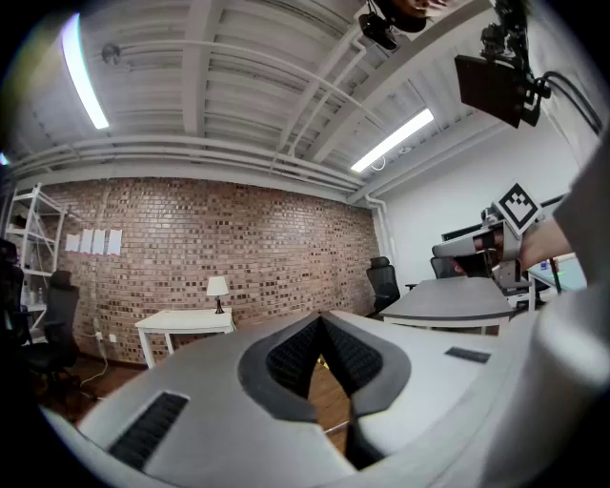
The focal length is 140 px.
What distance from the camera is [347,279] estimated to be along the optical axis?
233.8 centimetres

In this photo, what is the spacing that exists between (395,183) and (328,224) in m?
1.34

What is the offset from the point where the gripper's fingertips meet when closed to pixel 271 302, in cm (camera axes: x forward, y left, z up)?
(153.7, 50.3, -70.2)

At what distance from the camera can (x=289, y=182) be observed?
2156 millimetres

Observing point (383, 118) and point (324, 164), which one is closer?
point (383, 118)

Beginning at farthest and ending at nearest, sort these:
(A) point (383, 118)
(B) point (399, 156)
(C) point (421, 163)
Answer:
(B) point (399, 156), (C) point (421, 163), (A) point (383, 118)

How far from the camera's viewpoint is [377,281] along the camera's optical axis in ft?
6.22

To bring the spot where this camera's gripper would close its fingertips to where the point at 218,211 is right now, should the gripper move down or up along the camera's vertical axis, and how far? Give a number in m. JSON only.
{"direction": "up", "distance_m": 0.420}

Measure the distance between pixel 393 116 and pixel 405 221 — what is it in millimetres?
1830

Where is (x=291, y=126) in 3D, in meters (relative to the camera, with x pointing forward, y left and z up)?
(1.301, 0.220, 1.244)

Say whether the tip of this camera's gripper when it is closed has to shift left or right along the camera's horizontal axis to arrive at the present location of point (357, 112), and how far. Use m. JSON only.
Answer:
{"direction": "right", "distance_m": 0.474}

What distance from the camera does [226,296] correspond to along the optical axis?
140.5cm

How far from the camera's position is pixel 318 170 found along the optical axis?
191.7 cm

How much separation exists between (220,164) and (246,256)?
4.369 feet

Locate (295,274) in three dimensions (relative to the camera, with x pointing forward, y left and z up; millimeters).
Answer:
(1903, 210, -445)

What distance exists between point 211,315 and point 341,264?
193.3 centimetres

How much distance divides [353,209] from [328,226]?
2.709ft

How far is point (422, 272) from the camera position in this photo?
2189 mm

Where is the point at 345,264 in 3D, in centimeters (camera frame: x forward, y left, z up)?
(238.7, -57.7, -39.8)

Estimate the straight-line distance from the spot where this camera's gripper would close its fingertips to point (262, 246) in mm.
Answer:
1756

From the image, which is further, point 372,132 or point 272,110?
point 372,132

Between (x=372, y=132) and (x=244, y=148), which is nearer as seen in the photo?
(x=244, y=148)

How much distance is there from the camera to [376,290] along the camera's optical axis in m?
1.84

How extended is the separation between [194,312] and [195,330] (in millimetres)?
490

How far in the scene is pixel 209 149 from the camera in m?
1.49

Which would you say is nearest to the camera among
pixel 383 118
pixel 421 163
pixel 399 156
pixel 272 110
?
pixel 272 110

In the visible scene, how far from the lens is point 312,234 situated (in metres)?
2.17
